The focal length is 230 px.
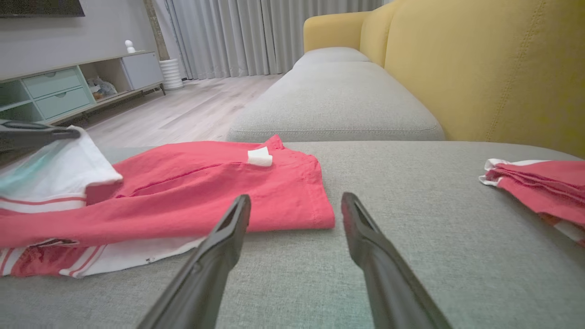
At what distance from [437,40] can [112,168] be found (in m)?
0.858

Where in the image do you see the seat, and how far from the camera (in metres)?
[451,201], 0.220 metres

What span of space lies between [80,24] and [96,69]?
403 millimetres

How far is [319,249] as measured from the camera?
0.593 ft

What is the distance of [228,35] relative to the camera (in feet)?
10.609

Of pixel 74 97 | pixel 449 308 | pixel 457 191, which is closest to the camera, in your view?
pixel 449 308

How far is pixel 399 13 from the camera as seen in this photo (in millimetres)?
1092

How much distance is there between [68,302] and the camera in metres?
0.160

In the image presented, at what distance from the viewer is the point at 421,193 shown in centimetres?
23.3

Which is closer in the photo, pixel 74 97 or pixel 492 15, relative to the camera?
pixel 492 15

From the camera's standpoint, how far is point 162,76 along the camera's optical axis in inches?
105.06

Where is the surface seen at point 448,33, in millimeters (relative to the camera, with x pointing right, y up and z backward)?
(423, 405, -592)

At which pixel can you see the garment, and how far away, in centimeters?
(206, 191), 21.1 centimeters

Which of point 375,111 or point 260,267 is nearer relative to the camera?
point 260,267

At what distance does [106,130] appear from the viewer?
176.1 centimetres

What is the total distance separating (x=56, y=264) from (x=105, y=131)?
2081 millimetres

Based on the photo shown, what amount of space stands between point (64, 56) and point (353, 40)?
2.724 m

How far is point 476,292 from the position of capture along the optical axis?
0.146m

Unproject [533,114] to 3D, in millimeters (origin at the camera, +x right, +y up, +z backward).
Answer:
(459, 130, -408)
